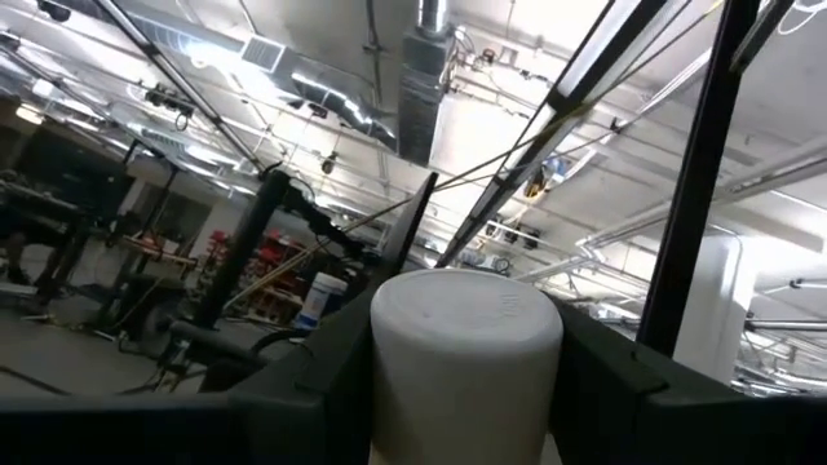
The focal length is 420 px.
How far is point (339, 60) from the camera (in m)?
3.373
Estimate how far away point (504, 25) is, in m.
2.426
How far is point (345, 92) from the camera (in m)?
3.382
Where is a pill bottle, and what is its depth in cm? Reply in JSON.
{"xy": [468, 355], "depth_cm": 7.3}
